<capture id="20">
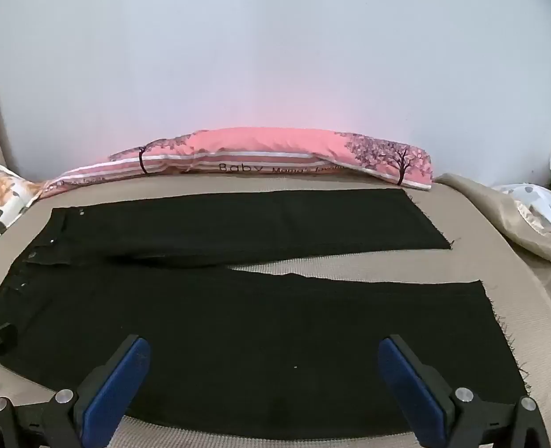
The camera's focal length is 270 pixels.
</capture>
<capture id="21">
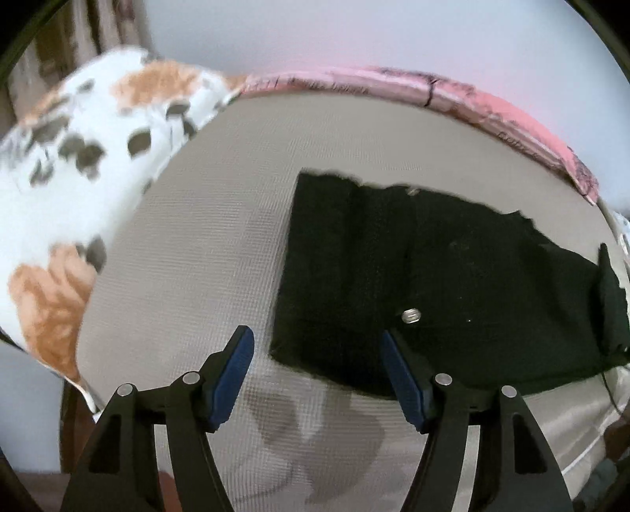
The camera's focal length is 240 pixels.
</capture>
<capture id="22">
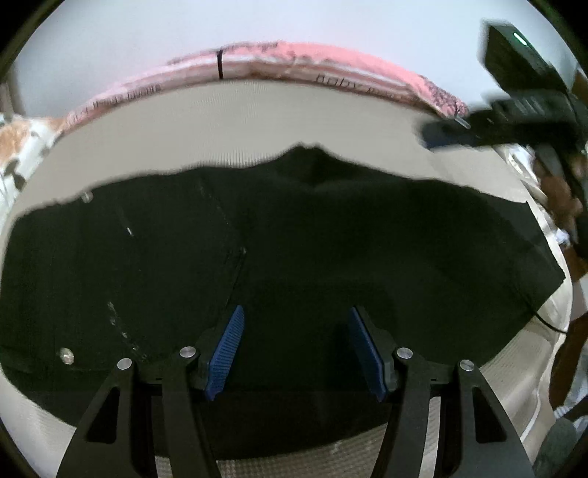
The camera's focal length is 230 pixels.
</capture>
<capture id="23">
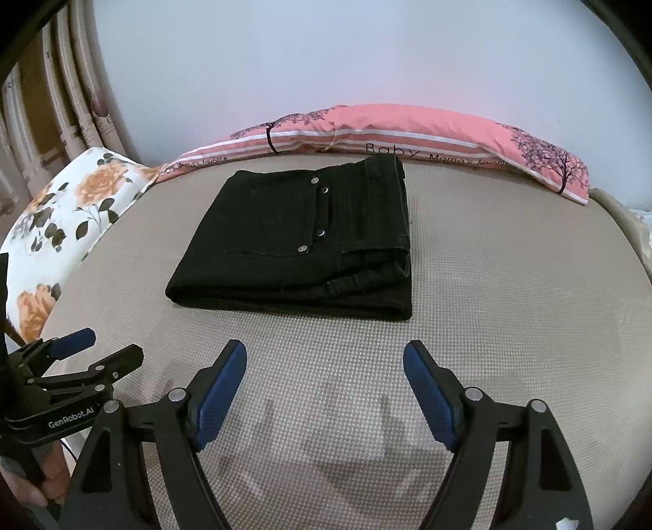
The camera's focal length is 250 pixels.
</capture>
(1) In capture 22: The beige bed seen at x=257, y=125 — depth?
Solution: 253 millimeters
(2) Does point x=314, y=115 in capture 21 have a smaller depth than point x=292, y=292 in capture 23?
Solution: no
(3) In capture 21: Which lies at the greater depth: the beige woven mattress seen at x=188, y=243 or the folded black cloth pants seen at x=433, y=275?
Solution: the beige woven mattress
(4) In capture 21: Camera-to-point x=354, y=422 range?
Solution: 144 millimeters
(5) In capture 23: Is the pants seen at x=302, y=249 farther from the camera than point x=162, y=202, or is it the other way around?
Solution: point x=162, y=202
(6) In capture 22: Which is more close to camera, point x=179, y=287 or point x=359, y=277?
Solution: point x=179, y=287
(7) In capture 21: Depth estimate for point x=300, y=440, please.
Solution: 137 millimeters
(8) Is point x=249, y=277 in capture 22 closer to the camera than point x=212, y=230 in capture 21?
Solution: yes
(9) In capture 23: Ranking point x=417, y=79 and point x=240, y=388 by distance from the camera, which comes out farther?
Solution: point x=417, y=79
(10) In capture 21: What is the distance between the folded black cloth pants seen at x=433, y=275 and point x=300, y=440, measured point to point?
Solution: 153 millimeters
